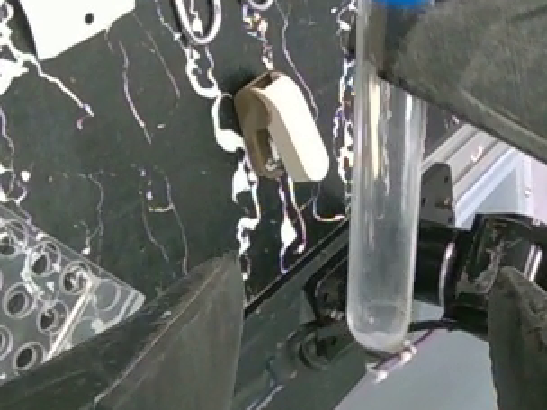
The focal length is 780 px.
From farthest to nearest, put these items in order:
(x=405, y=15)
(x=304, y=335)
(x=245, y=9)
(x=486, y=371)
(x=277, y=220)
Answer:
1. (x=486, y=371)
2. (x=304, y=335)
3. (x=277, y=220)
4. (x=245, y=9)
5. (x=405, y=15)

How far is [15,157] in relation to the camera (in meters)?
0.352

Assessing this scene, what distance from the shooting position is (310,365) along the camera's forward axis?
1.801ft

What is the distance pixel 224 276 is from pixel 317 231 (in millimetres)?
404

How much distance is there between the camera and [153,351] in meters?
0.098

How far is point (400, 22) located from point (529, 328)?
53 millimetres

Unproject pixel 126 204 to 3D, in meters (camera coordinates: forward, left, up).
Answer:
(0.404, 0.072, 0.001)

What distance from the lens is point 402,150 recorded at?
130mm

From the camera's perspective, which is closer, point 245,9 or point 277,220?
point 245,9

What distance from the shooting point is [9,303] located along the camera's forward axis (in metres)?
0.360

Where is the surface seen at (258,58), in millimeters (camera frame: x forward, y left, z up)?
(459, 8, 86)

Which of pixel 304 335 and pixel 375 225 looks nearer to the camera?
pixel 375 225

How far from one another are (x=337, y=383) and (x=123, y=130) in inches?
11.33

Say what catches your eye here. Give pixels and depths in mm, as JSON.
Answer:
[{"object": "blue-capped test tube", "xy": [387, 148], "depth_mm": 130}]

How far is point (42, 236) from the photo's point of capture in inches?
14.57

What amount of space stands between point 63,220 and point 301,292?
0.206 meters

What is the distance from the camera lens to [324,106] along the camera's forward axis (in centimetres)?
51.9

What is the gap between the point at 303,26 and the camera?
486 millimetres
